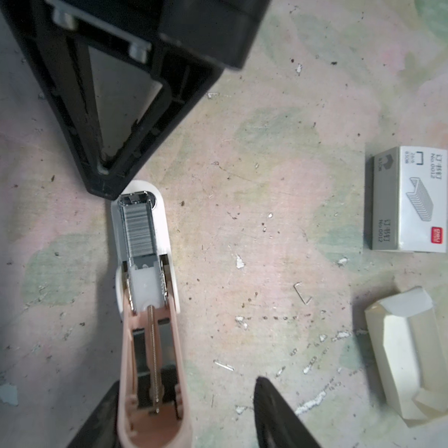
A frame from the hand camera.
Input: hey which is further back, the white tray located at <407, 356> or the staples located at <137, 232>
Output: the white tray
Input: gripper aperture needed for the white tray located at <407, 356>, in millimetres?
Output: 39 mm
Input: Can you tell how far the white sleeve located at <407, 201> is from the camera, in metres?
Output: 0.137 m
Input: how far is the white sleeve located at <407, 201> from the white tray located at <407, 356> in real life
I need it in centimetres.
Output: 8.7 cm
